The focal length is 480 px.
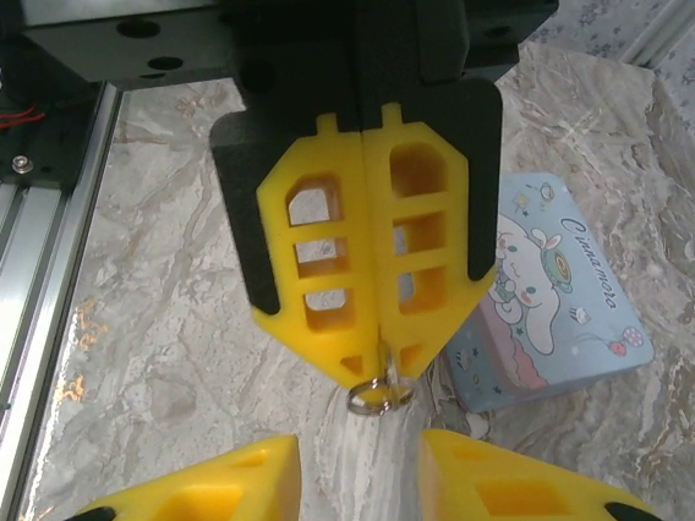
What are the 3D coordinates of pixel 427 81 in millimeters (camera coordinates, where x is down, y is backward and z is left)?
(-30, -81, -14)

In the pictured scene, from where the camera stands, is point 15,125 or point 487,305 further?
point 15,125

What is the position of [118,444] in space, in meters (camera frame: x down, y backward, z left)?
(0.113, -0.291, 0.141)

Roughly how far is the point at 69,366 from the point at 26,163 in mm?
159

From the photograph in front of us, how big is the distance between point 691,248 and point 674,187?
0.093 meters

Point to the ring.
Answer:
[379, 396]

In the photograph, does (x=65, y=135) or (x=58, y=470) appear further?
(x=65, y=135)

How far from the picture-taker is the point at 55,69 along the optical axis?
14.52 inches

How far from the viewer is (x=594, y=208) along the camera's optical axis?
0.517 m

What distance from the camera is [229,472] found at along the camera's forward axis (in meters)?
0.074

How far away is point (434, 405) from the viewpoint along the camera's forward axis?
355 mm

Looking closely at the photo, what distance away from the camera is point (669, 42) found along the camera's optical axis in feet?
2.291

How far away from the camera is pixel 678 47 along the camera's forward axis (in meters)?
0.686

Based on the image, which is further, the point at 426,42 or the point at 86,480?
the point at 86,480

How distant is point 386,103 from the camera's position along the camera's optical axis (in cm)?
8.1

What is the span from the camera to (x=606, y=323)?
338 millimetres

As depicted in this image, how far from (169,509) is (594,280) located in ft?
1.176

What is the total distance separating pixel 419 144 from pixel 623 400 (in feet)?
1.342
